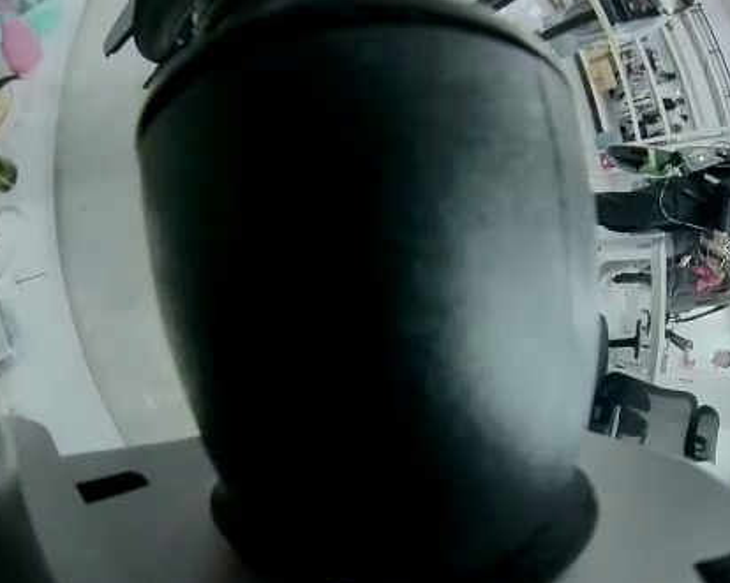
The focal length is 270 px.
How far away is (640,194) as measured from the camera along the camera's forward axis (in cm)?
96.2

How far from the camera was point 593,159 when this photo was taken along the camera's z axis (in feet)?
7.416

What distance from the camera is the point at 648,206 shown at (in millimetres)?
936

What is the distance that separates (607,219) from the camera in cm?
116.5

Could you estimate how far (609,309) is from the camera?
7.863ft

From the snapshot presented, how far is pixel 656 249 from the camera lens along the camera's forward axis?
2.728 ft

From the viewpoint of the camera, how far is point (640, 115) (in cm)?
199.5

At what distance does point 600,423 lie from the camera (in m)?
0.955

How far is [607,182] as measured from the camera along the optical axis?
2.448 meters
